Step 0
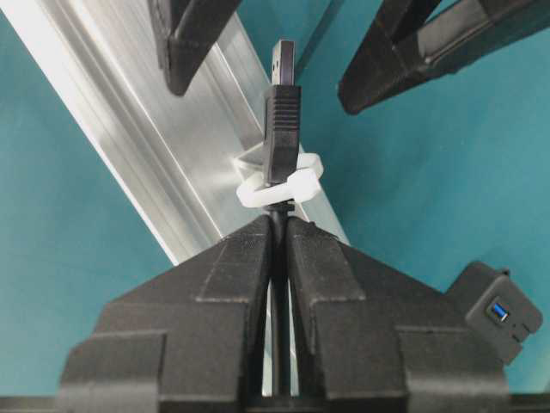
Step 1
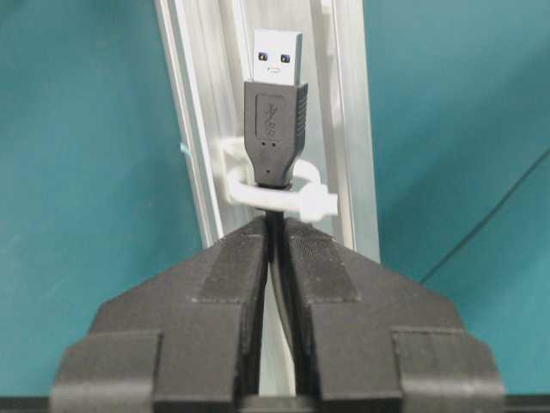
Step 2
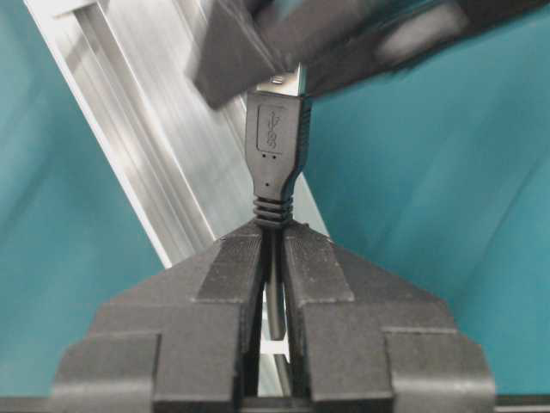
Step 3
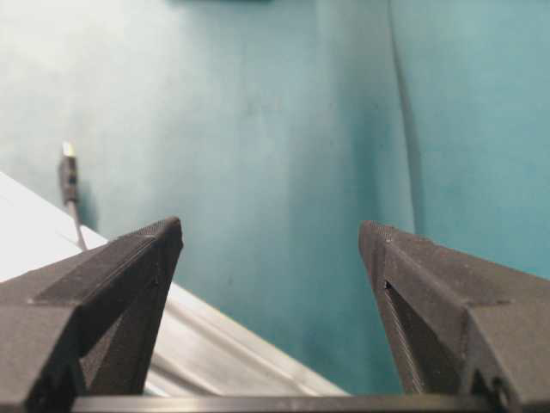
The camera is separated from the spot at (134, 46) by 46.7 centimetres.
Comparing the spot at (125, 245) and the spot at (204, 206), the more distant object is the spot at (204, 206).
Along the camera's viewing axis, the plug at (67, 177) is 39.2 centimetres out.
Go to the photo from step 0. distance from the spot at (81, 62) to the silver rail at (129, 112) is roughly 2.0 centimetres
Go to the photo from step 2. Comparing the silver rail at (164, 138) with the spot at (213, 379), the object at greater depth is the silver rail at (164, 138).
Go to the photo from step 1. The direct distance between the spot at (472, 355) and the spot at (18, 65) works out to 15.2 centimetres.
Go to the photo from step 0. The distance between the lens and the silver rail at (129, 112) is 17.1 centimetres.
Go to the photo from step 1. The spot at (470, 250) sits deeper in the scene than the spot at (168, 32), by 9.5 centimetres.
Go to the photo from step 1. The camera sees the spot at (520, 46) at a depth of 23.1 centimetres.
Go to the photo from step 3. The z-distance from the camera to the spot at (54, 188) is 39.8 centimetres.
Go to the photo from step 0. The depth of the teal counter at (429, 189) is 25.5 centimetres.
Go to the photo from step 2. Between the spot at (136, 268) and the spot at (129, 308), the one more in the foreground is the spot at (129, 308).
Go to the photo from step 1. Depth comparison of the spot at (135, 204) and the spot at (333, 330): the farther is the spot at (135, 204).
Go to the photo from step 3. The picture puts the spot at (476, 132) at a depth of 46.0 centimetres.
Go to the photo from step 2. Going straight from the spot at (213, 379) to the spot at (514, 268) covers 24.6 centimetres.
